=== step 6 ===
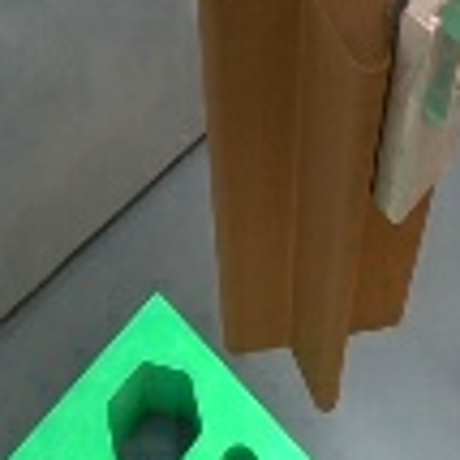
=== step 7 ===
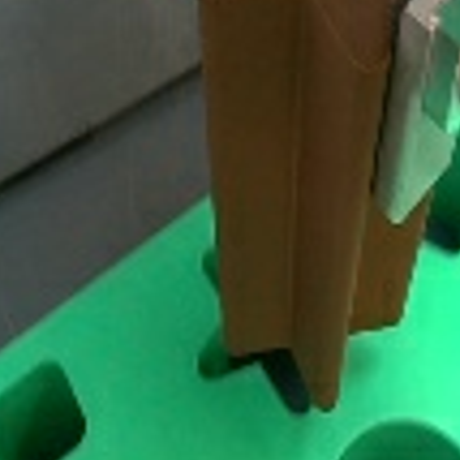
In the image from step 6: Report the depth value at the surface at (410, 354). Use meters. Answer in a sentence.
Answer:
Seen from the camera, the surface at (410, 354) lies at a depth of 0.446 meters.
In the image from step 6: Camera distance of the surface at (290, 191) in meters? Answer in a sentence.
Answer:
The distance from the camera to the surface at (290, 191) is 0.163 meters.
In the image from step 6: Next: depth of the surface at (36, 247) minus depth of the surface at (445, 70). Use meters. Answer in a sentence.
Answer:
The difference in camera distance, the surface at (36, 247) minus the surface at (445, 70), is 0.344 meters.
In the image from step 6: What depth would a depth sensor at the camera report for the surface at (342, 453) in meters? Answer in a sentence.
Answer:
The distance from the camera to the surface at (342, 453) comes out to 0.415 meters.
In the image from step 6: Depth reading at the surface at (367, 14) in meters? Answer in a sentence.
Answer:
Looking through the camera, the surface at (367, 14) is about 0.124 meters away.
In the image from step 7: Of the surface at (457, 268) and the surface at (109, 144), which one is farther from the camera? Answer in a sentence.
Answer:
Of the surface at (109, 144) and the surface at (457, 268), the more distant from the viewpoint is the surface at (109, 144).
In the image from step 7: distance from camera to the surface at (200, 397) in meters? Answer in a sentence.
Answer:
Looking through the camera, the surface at (200, 397) is about 0.215 meters away.
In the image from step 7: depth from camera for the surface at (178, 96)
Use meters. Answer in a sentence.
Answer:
The surface at (178, 96) lies at roughly 0.339 meters from the camera.
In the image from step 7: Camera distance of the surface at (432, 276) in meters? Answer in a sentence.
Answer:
The camera sees the surface at (432, 276) at a depth of 0.231 meters.
